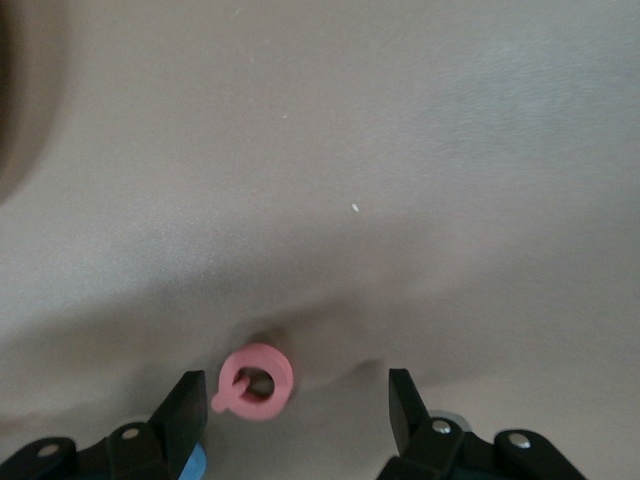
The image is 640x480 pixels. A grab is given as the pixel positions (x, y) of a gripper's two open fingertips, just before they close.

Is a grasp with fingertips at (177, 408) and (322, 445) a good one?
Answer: No

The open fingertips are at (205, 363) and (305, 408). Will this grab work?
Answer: Yes

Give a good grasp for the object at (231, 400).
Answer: [[206, 348], [308, 411]]

